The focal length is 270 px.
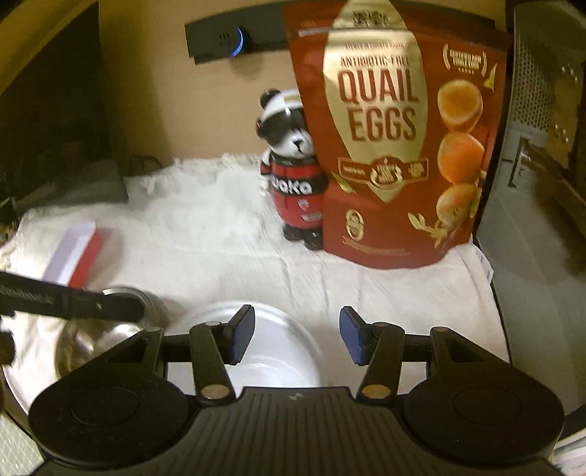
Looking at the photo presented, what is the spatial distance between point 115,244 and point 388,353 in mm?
535

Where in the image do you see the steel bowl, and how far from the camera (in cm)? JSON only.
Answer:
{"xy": [92, 337], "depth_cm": 29.9}

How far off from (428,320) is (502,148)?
0.866 ft

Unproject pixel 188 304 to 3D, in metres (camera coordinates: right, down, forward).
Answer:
(-0.156, 0.087, 0.373)

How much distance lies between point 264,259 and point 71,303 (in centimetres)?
33.4

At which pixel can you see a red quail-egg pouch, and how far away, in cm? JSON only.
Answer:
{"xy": [396, 139], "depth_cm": 26.8}

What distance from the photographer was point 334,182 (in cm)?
36.0

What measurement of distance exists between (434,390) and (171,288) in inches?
16.46

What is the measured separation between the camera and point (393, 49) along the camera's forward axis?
0.719 feet

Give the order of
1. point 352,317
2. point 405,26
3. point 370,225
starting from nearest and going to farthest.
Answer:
point 352,317, point 405,26, point 370,225

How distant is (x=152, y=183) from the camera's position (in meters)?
0.493

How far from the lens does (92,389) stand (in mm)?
45

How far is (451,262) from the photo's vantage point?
1.243ft

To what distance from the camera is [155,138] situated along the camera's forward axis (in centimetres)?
51.7

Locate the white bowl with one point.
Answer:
(271, 344)

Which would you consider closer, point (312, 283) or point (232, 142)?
point (312, 283)

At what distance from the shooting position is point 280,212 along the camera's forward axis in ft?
1.336

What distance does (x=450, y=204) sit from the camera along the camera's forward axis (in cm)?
31.7

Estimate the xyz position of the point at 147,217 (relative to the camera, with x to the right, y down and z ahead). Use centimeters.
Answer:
(-29.3, -5.5, 48.5)
